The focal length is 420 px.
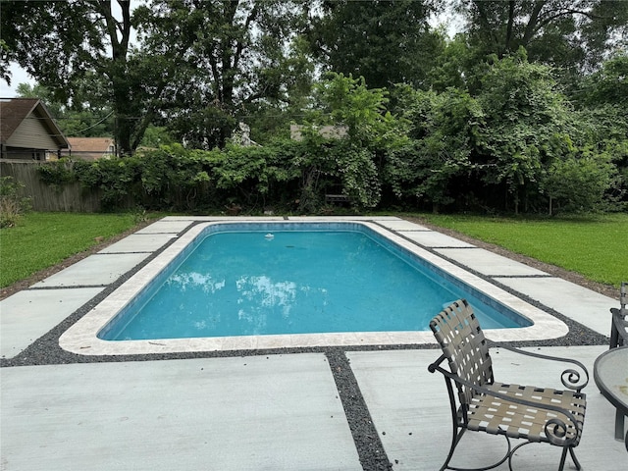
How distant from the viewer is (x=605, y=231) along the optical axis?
965cm

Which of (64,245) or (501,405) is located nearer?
(501,405)

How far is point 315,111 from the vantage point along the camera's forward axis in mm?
12609

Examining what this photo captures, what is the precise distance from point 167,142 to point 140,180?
5.22 m

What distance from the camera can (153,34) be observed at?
17188 mm

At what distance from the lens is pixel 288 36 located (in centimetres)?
1858

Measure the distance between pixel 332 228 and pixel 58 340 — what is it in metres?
8.26

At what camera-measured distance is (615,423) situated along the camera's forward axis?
213cm

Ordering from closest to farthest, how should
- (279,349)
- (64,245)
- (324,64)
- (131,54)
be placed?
(279,349), (64,245), (131,54), (324,64)

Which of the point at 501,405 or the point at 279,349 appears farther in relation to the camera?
the point at 279,349

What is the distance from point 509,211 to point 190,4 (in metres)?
14.8

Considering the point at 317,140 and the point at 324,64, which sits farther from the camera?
the point at 324,64

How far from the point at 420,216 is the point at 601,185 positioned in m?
4.74

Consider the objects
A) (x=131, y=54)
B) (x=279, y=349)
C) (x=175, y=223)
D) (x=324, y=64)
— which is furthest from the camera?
(x=324, y=64)

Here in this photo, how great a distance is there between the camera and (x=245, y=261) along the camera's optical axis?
8016 mm

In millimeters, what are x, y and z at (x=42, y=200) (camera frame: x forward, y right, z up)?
(12906, -8424, 1082)

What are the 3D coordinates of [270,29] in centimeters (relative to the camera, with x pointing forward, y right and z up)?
(1823, -192, 902)

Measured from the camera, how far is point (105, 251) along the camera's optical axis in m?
7.01

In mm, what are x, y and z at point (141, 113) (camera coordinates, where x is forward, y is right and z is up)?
(17922, -7424, 5267)

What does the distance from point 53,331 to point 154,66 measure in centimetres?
1537

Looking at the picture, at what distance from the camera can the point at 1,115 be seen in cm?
1830

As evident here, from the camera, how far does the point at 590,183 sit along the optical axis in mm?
11016

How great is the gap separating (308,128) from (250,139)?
10959 millimetres
